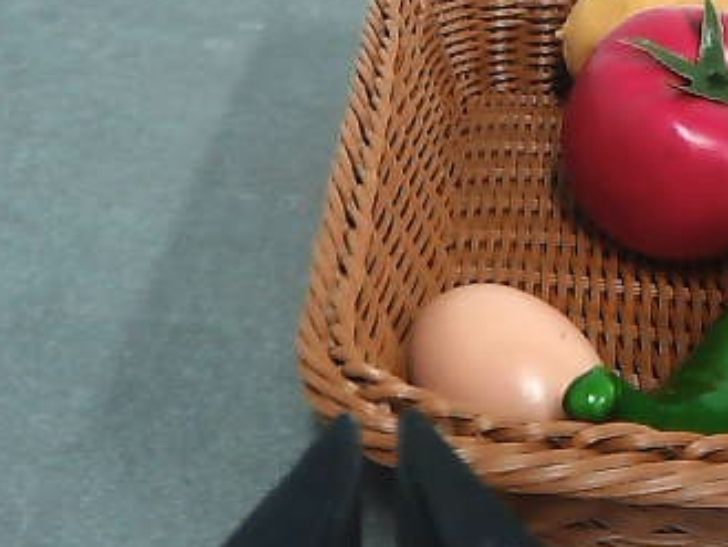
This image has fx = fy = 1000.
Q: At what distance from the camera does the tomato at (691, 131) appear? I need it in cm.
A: Around 29 cm.
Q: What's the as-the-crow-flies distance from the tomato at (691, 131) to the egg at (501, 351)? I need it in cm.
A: Looks like 10 cm.
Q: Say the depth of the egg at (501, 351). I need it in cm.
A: Close to 25 cm.
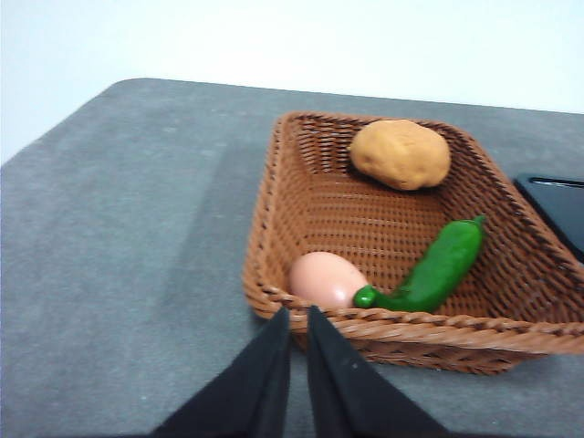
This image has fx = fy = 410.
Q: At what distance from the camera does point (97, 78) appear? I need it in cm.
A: Around 70 cm.
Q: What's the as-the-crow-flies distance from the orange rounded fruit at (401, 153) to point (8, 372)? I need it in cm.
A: Looks like 32 cm.
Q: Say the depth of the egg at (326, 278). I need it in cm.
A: Close to 24 cm.
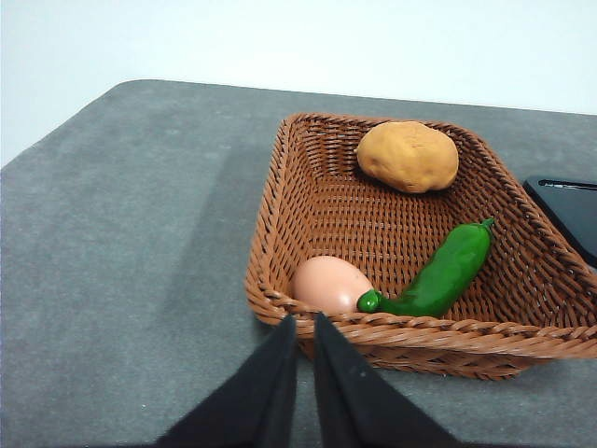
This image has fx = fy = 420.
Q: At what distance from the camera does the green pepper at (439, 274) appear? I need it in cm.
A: Around 27 cm.
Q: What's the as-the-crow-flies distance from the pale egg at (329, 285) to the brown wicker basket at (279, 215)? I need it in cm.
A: Looks like 6 cm.
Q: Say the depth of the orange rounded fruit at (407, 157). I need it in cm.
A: Close to 37 cm.
